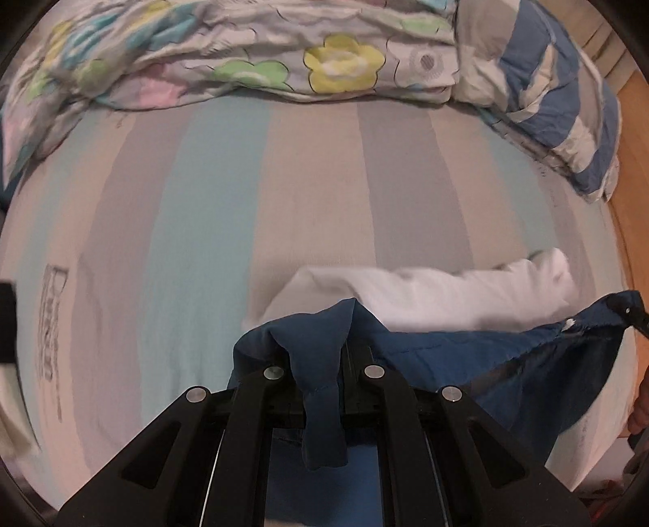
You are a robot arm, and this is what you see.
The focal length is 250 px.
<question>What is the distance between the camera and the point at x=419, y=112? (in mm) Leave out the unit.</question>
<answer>328</answer>
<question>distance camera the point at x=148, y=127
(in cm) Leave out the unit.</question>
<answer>27.5</answer>
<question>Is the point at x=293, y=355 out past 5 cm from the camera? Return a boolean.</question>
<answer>true</answer>
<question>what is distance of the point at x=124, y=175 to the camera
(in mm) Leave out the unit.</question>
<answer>238</answer>
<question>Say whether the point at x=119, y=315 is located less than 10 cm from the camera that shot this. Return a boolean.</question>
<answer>false</answer>
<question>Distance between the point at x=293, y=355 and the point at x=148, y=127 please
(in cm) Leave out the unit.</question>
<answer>40.8</answer>
